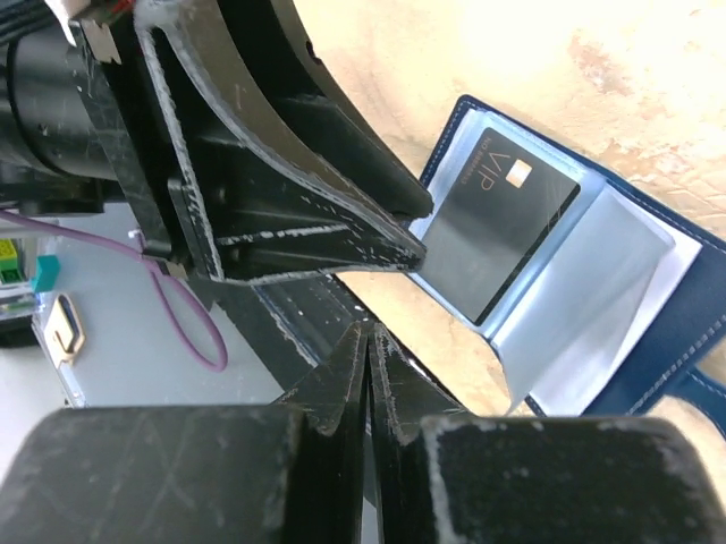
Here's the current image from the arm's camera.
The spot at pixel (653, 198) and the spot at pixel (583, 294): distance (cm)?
4.9
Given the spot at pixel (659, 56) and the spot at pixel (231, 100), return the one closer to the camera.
spot at pixel (231, 100)
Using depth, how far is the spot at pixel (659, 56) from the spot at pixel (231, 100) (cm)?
16.7
